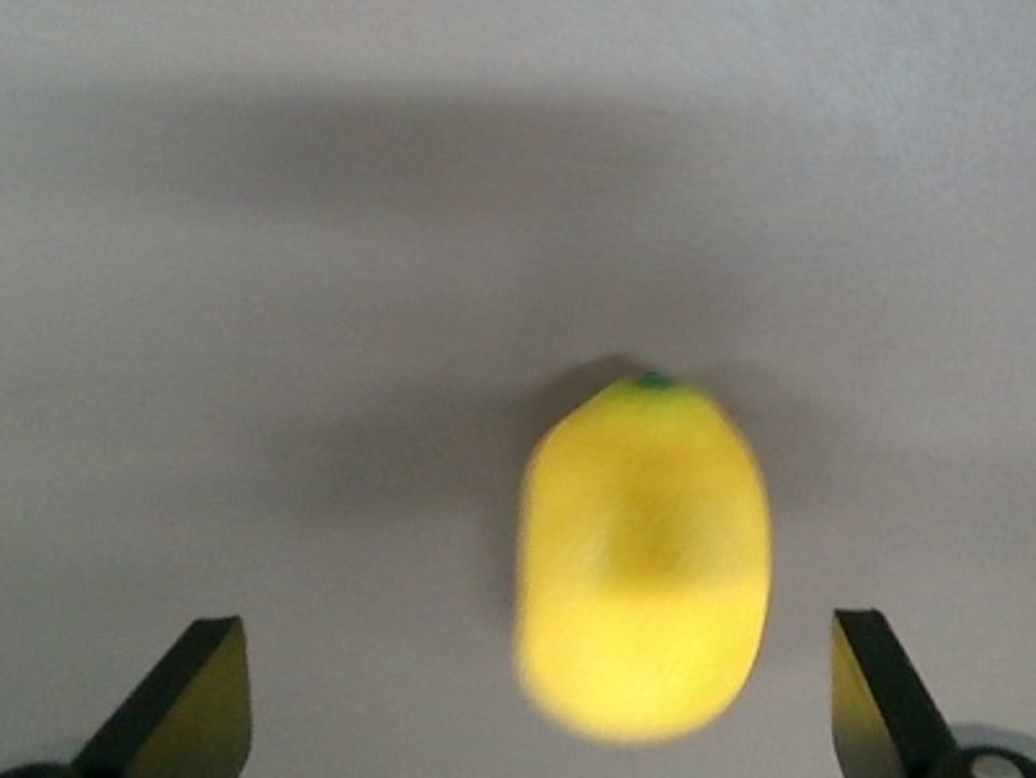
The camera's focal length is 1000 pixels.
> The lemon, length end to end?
8.0 centimetres
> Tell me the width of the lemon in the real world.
5.6 centimetres
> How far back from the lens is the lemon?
20.4 centimetres
